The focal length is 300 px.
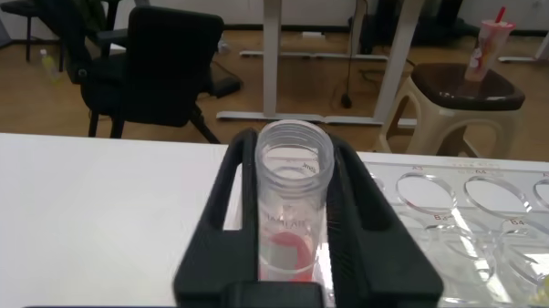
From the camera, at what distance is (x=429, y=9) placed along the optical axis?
2671 mm

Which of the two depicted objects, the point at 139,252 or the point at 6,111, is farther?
the point at 6,111

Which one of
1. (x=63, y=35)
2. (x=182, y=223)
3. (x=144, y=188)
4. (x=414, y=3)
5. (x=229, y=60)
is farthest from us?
(x=229, y=60)

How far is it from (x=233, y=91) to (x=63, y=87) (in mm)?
1153

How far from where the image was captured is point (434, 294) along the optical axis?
0.073m

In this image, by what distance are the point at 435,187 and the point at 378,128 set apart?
1.430 meters

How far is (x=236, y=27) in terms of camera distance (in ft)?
9.528

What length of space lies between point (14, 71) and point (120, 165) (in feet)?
8.609

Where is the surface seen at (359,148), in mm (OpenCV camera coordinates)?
(416, -24, 1462)

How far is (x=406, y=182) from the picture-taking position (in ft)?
0.854

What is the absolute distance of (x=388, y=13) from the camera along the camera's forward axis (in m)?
2.506

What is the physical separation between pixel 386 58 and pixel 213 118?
1.523 m

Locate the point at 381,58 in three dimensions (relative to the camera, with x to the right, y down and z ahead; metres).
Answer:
(0.844, -0.752, 2.353)

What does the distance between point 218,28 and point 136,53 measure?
0.758ft

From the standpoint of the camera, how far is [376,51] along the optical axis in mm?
2514

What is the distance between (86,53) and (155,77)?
0.203 metres

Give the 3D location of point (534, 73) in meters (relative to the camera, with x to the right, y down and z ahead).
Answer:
(1.902, -0.590, 2.199)

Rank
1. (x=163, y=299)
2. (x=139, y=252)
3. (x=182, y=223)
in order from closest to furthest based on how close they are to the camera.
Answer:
(x=163, y=299) < (x=139, y=252) < (x=182, y=223)

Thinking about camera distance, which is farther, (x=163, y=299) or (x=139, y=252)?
(x=139, y=252)

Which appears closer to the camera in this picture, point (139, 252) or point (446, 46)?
point (139, 252)

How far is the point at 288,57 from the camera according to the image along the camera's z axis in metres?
2.349

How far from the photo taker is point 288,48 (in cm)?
253.4

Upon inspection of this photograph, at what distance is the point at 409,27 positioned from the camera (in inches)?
51.07
